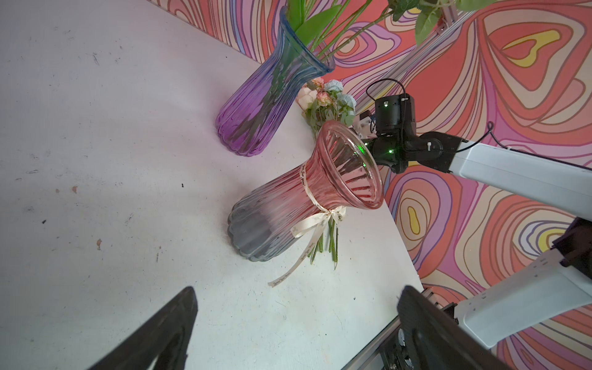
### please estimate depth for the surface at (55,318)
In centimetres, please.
18.2

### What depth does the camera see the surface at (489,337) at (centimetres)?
35.6

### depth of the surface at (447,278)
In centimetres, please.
67.6

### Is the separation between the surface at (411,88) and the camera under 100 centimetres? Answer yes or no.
yes

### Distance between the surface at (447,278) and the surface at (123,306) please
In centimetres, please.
83.1

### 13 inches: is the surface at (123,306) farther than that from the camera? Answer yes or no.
no

